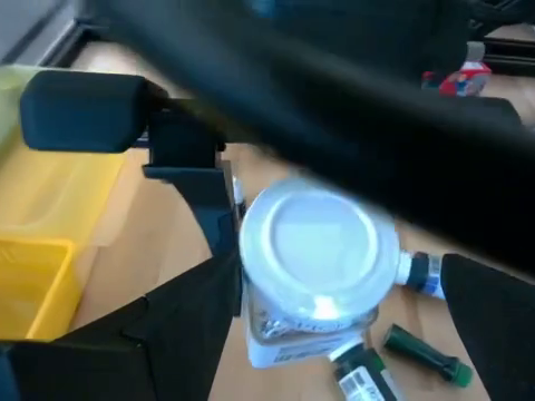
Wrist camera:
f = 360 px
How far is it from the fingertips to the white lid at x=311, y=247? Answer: approx. 18 millimetres
